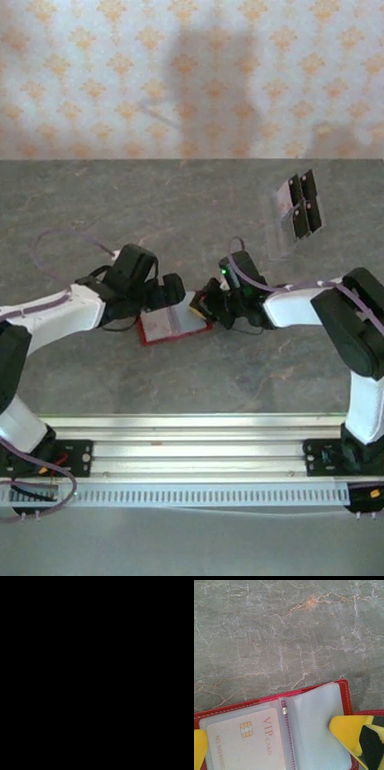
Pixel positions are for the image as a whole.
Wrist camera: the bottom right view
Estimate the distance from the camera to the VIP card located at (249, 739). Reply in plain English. The VIP card located at (249, 739) sits 128 mm from the camera.
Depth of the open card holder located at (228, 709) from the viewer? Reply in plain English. Along the camera's viewing axis, the open card holder located at (228, 709) is 122 mm out.
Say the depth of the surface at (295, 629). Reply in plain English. The surface at (295, 629) is at a depth of 150 mm.
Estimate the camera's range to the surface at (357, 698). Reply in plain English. The surface at (357, 698) lies at roughly 185 mm from the camera.
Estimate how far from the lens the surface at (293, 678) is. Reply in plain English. The image puts the surface at (293, 678) at a depth of 148 mm.
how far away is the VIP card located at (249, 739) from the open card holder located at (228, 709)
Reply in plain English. The open card holder located at (228, 709) and the VIP card located at (249, 739) are 31 mm apart.
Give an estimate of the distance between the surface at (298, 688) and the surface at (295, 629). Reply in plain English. The 3D distance between the surface at (298, 688) and the surface at (295, 629) comes to 57 mm.
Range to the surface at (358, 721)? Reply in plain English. Seen from the camera, the surface at (358, 721) lies at a depth of 133 mm.
